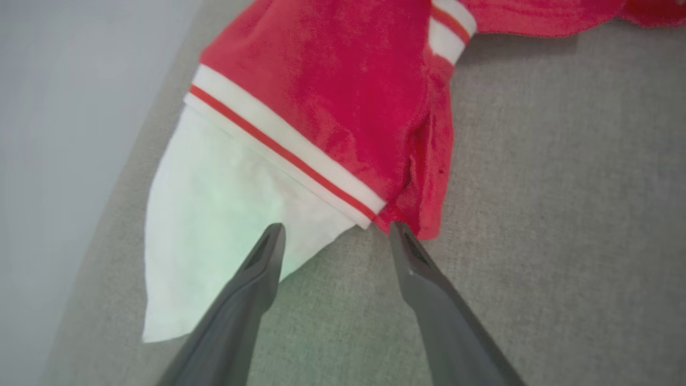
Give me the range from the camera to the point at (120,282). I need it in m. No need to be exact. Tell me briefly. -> Seen from the camera, the point at (120,282) lies at a depth of 0.19 meters.
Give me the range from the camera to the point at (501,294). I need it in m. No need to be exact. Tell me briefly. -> Seen from the camera, the point at (501,294) lies at a depth of 0.11 meters.
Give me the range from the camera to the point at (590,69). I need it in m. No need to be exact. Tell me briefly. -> Seen from the camera, the point at (590,69) lies at a depth of 0.13 meters.
